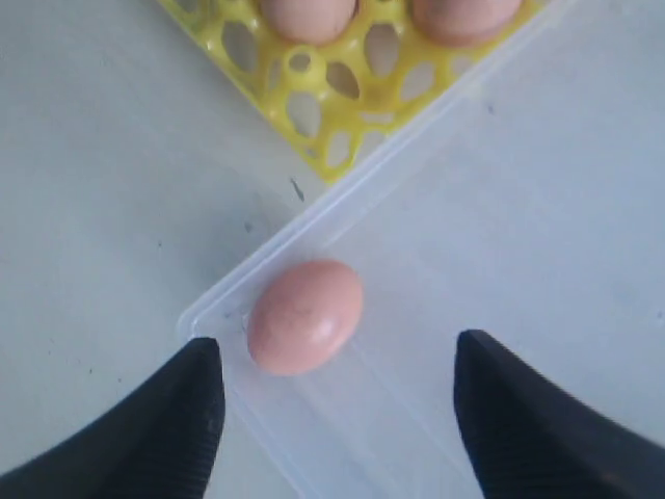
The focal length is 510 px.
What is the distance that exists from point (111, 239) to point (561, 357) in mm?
232

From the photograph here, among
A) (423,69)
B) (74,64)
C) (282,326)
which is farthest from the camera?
(74,64)

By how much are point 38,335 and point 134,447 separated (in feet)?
0.758

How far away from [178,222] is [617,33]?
0.242 meters

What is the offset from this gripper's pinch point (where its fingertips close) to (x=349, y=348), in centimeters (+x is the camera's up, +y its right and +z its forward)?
(-2.5, 0.8, 13.2)

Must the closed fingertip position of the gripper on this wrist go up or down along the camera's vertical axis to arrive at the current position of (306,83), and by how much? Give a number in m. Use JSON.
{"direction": "up", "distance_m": 0.098}

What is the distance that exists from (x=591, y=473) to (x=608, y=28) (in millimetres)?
257

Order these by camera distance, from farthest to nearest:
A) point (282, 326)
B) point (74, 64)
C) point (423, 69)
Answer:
point (74, 64)
point (423, 69)
point (282, 326)

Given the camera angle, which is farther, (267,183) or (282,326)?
(267,183)

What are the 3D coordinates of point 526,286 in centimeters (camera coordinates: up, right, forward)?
(-2.7, 9.4, 24.8)

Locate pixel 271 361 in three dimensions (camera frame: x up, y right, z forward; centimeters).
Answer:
(-5.6, -2.5, 21.8)

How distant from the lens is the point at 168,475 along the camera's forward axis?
0.085 metres

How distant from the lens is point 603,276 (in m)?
0.245

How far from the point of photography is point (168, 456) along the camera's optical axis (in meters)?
0.085

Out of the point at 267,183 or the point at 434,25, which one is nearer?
the point at 434,25

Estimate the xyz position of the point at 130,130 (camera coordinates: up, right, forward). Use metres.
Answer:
(0.054, -0.108, 0.279)

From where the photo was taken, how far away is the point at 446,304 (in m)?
0.251

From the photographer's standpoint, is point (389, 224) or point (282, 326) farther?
point (389, 224)

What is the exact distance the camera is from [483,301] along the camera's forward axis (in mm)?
249

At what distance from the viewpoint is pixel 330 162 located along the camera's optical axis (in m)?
0.254

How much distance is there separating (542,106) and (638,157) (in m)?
0.051

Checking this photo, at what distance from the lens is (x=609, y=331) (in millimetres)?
242

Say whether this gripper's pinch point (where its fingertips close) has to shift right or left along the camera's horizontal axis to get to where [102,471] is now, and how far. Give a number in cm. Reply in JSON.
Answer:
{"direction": "left", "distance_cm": 3.2}

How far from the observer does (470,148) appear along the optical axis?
10.20 inches

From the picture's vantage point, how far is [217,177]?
271 millimetres

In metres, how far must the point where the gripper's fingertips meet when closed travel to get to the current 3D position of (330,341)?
0.095

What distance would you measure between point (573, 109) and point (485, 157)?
4.8 cm
